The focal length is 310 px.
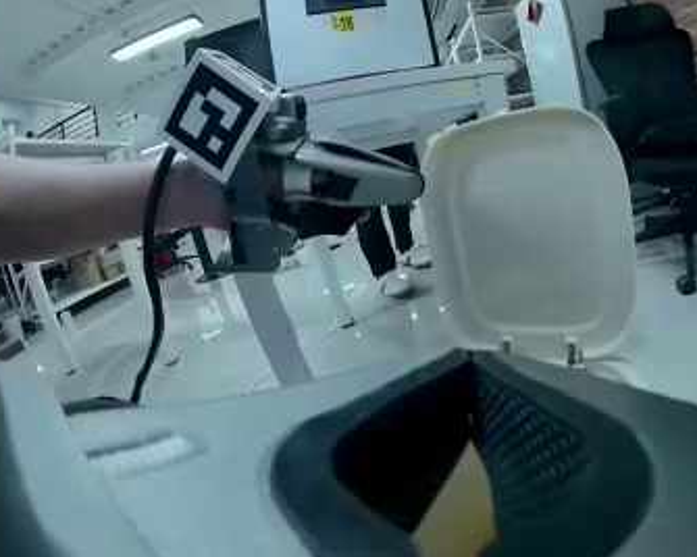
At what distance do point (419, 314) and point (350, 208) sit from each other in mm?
1088

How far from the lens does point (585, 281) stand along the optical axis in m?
0.216

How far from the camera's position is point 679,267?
0.749 metres

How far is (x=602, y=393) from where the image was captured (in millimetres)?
67

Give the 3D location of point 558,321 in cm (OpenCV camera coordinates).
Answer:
(18.4, 4.9, 24.6)

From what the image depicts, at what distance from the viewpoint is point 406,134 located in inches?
42.31

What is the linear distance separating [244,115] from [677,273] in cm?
134.8

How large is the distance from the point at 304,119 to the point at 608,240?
0.277m

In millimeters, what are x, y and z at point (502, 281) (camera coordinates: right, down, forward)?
(140, 8, 271)

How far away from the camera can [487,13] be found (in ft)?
6.467

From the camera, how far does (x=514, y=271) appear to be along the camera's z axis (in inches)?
10.17

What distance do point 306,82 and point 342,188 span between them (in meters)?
0.604

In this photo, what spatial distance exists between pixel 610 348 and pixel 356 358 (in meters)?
1.009

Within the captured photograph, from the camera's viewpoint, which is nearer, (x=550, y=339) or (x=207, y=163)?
(x=207, y=163)

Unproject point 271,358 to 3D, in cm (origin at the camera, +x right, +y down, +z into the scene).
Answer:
(-14.5, 14.9, 63.1)

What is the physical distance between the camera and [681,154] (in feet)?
1.920

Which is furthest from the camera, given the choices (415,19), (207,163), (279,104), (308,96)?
(415,19)

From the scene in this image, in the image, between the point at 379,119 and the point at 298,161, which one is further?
the point at 379,119

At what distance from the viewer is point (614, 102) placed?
0.611m

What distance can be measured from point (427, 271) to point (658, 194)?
5.081 ft

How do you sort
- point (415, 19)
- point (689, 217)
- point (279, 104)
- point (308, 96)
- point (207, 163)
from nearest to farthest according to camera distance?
point (207, 163), point (279, 104), point (308, 96), point (415, 19), point (689, 217)

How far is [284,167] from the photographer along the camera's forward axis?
0.735 ft

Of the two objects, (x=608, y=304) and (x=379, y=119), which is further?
(x=379, y=119)
